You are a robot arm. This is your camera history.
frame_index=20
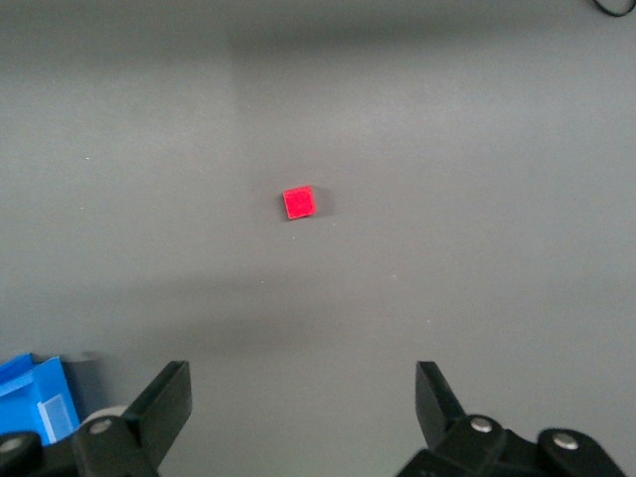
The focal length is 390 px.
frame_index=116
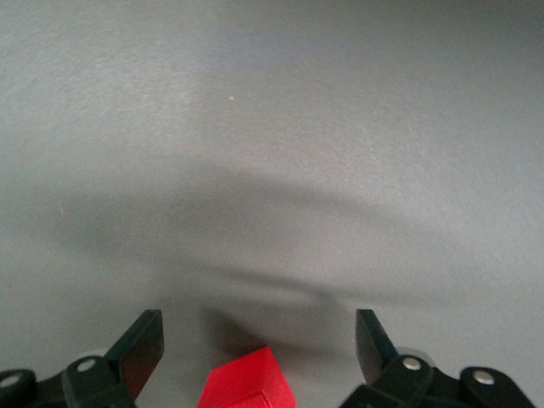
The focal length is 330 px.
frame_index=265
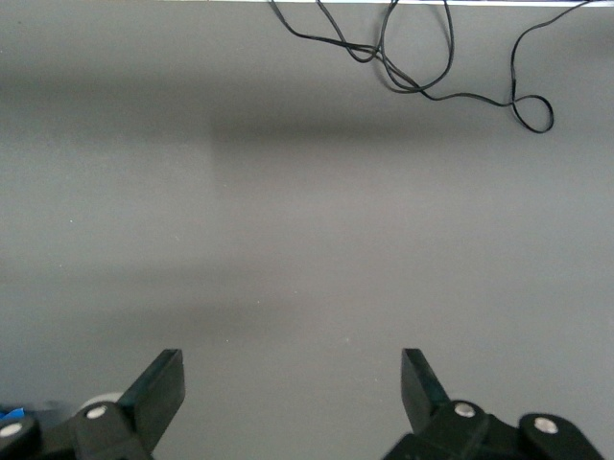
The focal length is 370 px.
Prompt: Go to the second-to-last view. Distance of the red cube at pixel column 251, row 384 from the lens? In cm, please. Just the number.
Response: 14.4

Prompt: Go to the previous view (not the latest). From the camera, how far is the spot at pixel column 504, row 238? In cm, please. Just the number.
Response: 16.9

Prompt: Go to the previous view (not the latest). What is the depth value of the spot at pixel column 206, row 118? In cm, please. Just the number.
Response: 16.7

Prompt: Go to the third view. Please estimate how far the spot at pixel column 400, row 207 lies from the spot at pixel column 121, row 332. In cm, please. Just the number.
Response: 47.6

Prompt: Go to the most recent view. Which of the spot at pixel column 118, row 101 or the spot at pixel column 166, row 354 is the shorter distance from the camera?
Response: spot at pixel column 166, row 354

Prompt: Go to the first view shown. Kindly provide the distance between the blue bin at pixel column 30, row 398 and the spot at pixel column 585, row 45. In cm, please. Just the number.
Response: 88.2

